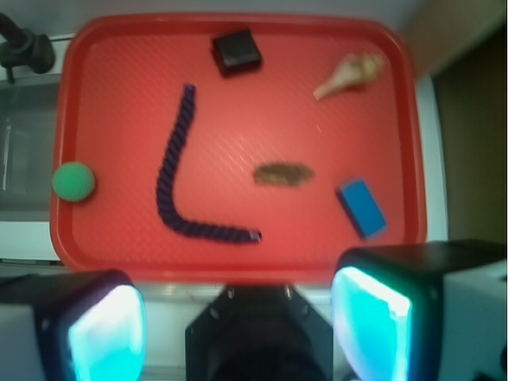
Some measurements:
<question>I'd like to know the width of the green ball. (in cm) A rough figure will do.</question>
<answer>4</answer>
<question>i wonder if the red tray is wider than 57 centimetres
Write 1 for yes and 0 for no.</question>
<answer>0</answer>
<question>What gripper opening do I need for the blue block (cm)? A rough figure will do.</question>
<answer>3</answer>
<question>How long is the blue block, measured along its longest visible side (cm)? A rough figure will do.</question>
<answer>6</answer>
